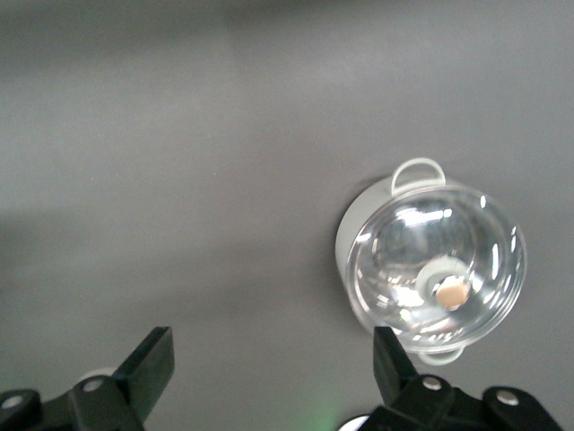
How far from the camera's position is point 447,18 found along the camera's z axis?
1.654 feet

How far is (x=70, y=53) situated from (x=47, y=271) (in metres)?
0.375

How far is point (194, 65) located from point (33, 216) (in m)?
0.383

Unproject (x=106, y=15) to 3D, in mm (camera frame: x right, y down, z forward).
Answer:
(-274, -301, 514)

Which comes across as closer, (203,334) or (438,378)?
(438,378)

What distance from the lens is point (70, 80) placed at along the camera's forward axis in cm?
53.8

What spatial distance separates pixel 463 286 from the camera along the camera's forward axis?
1.326ft

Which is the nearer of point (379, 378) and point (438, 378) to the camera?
point (438, 378)

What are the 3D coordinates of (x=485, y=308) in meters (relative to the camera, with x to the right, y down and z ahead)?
(0.275, 0.128, 0.482)

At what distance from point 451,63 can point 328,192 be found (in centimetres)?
26.8

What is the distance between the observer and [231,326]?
639 mm

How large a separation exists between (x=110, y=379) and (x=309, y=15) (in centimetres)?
53.5

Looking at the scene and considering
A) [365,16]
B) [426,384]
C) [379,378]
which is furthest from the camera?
[365,16]

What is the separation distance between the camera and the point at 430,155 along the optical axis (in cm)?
55.5

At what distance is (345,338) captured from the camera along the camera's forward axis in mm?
641

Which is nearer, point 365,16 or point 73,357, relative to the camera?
point 365,16

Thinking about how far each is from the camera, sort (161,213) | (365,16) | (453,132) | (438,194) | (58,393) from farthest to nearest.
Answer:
(58,393)
(161,213)
(453,132)
(365,16)
(438,194)

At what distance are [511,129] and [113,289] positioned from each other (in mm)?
726

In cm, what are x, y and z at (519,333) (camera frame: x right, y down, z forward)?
(42.2, 21.4, 63.0)

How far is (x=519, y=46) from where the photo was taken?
51.1 centimetres

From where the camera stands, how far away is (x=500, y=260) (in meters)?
0.495

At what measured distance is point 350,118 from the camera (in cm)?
54.3

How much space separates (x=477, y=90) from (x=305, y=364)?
55.4 centimetres
